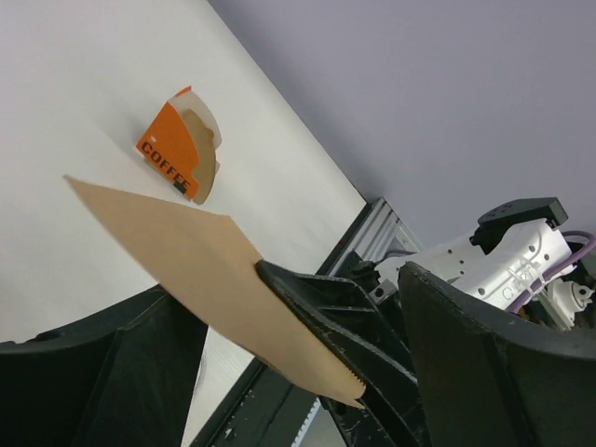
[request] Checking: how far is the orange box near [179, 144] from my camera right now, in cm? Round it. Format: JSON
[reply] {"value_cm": 56}
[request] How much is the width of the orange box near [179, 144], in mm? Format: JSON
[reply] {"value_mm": 125}
